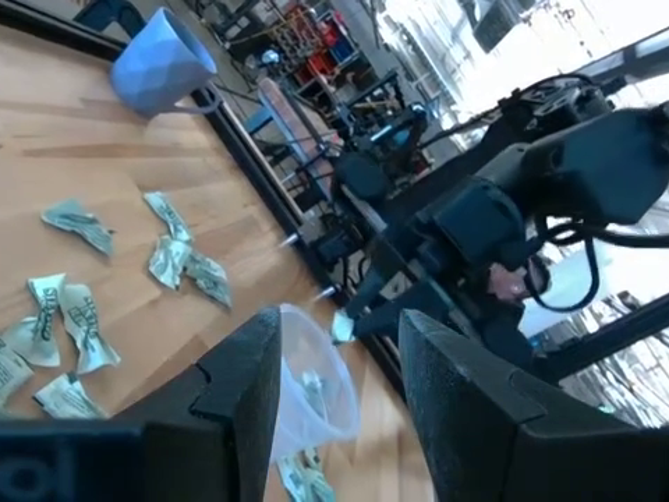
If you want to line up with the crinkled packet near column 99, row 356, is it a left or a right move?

left

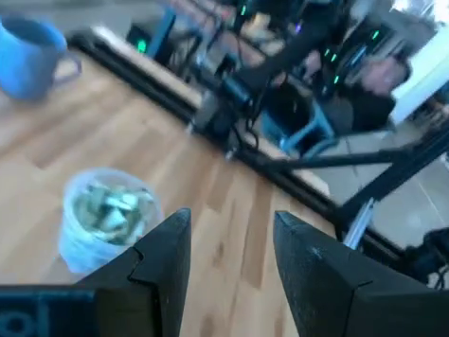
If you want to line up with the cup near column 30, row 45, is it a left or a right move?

left

